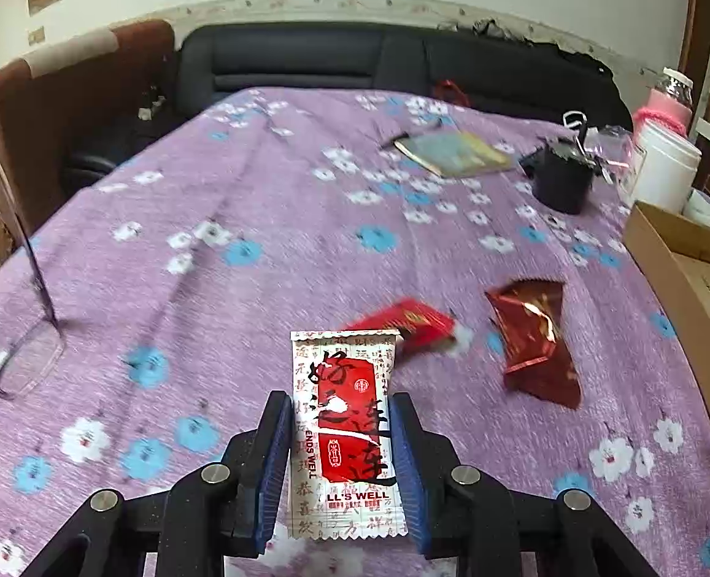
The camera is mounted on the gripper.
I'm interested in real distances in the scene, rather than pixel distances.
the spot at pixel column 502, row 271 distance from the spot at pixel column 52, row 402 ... 10.6 inches
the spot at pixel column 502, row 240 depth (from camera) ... 10.1 inches
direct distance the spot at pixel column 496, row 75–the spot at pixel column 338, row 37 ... 23.0 inches
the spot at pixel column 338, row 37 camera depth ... 45.0 inches
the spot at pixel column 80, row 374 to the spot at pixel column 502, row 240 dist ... 10.9 inches
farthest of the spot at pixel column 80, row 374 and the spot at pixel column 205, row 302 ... the spot at pixel column 205, row 302
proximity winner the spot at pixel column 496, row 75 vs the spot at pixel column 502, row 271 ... the spot at pixel column 502, row 271
